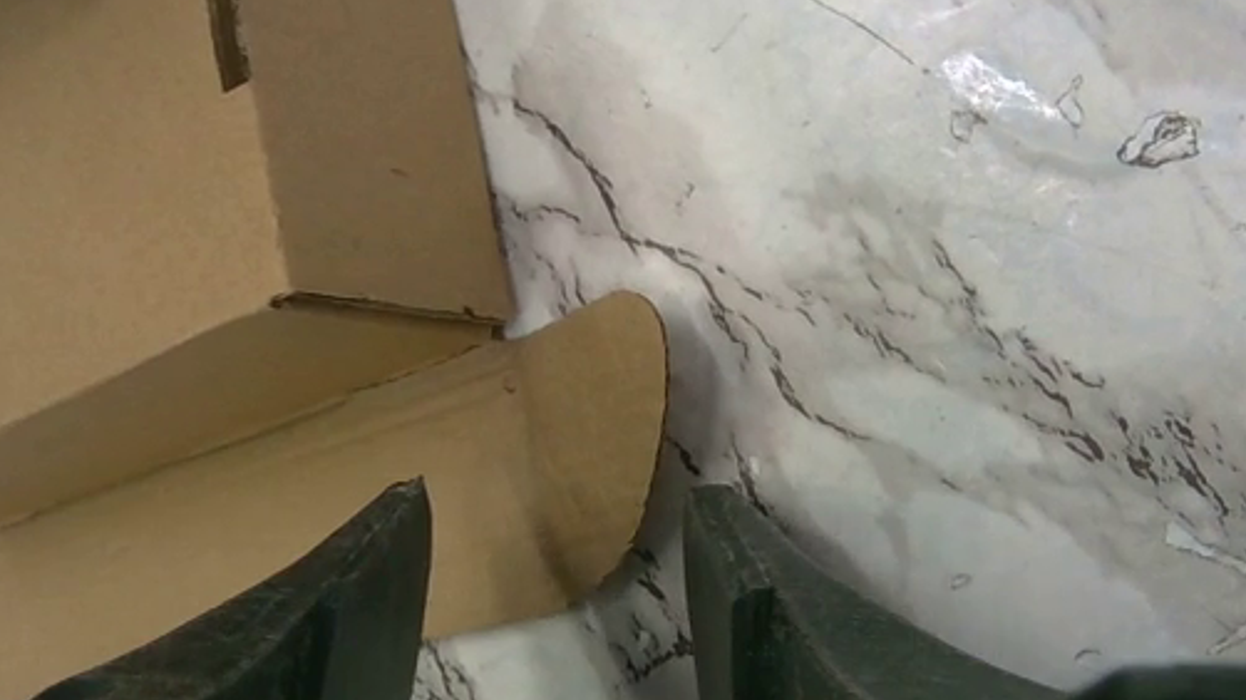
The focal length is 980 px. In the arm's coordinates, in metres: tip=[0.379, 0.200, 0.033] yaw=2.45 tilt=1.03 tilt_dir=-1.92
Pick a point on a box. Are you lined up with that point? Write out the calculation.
Box: pixel (145, 197)
Spot straight below the gripper: (595, 496)
Gap right in the picture: about -0.048 m
Gap up in the picture: about 0.045 m
Picture right, in the arm's axes = (cos(yaw), sin(yaw)) = (cos(2.45), sin(2.45)) = (-0.770, 0.638)
Picture up, in the arm's axes = (-sin(yaw), cos(yaw)) = (-0.638, -0.770)
Move = gap right * picture right + gap up * picture up = -0.048 * (-0.770, 0.638) + 0.045 * (-0.638, -0.770) = (0.008, -0.065) m
Goal = tip + move = (0.379, 0.200) + (0.008, -0.065) = (0.387, 0.135) m
Distance to move = sqrt(0.008^2 + (-0.065)^2) = 0.065 m
Lined up (within 0.02 m)? 0.065 >= 0.02, so no
